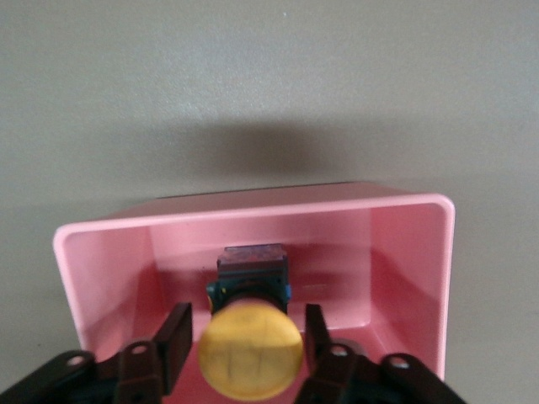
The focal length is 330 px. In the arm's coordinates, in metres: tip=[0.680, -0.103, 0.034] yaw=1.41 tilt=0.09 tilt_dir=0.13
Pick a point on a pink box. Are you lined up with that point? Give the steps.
Pink box: pixel (367, 246)
Where the gripper would land: (250, 321)
Error right in the picture ≈ 0.070 m
Error up in the picture ≈ 0.026 m
Picture right, in the arm's axes = (cos(yaw), sin(yaw)) = (cos(1.41), sin(1.41)) = (0.160, 0.987)
Picture up, in the arm's axes = (-sin(yaw), cos(yaw)) = (-0.987, 0.160)
Move = error right × picture right + error up × picture up = 0.070 × (0.160, 0.987) + 0.026 × (-0.987, 0.160) = (-0.014, 0.073) m
New position = tip + move = (0.680, -0.103) + (-0.014, 0.073) = (0.666, -0.030) m
Length of the move = √((-0.014)² + 0.073²) = 0.074 m
Lined up (within 0.02 m)? 0.074 ≥ 0.02, so no
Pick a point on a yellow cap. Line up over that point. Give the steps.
Yellow cap: pixel (251, 344)
Where the gripper would land: (250, 321)
Error right in the picture ≈ 0.002 m
Error up in the picture ≈ 0.019 m, after correcting for the viewing angle (in raw pixels, the point is below the landing spot)
Picture right, in the arm's axes = (cos(yaw), sin(yaw)) = (cos(1.41), sin(1.41)) = (0.160, 0.987)
Picture up, in the arm's axes = (-sin(yaw), cos(yaw)) = (-0.987, 0.160)
Move = error right × picture right + error up × picture up = 0.002 × (0.160, 0.987) + 0.019 × (-0.987, 0.160) = (-0.018, 0.005) m
New position = tip + move = (0.680, -0.103) + (-0.018, 0.005) = (0.662, -0.098) m
Length of the move = √((-0.018)² + 0.005²) = 0.019 m
Lined up before moving (within 0.02 m)? 0.019 < 0.02, so yes
